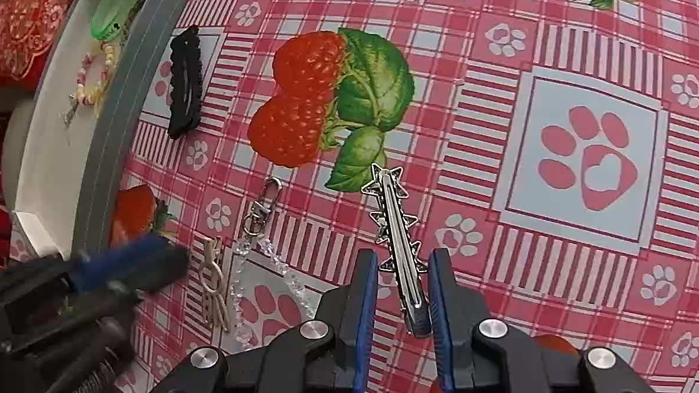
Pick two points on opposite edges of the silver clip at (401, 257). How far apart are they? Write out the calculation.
True size ~ 6.3 cm
Opposite edges: (381, 168), (420, 337)
Size in the image = sqrt((420 - 381)**2 + (337 - 168)**2) = 173 px
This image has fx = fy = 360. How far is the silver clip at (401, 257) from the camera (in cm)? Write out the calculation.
Distance from the camera = focal length * true size / size in the image = 360 * 6.3 / 173 = 13.1 cm
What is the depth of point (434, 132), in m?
0.162
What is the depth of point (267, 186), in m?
0.178
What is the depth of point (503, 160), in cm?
15.3
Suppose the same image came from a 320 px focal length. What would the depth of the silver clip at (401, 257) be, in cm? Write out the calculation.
Distance from the camera = focal length * true size / size in the image = 320 * 6.3 / 173 = 11.7 cm
